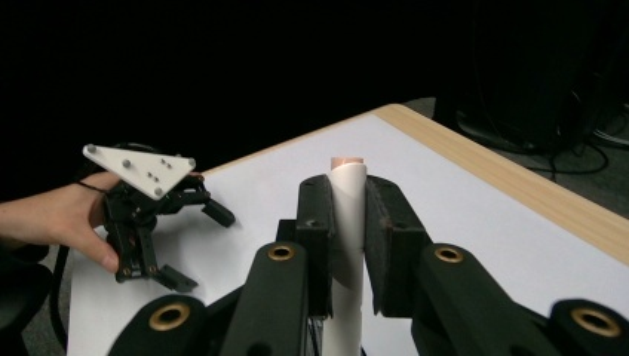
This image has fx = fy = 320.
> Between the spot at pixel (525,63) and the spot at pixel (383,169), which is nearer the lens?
spot at pixel (383,169)
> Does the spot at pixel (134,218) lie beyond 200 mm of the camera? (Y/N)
Y
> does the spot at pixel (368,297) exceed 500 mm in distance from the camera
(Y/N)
N
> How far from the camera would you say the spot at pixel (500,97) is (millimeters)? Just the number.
1452
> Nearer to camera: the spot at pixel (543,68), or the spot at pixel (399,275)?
spot at pixel (399,275)
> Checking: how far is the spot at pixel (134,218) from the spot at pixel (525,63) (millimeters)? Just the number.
1529
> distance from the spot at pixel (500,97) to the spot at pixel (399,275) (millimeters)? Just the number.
1653
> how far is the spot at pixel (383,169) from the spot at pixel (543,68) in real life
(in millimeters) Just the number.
1222
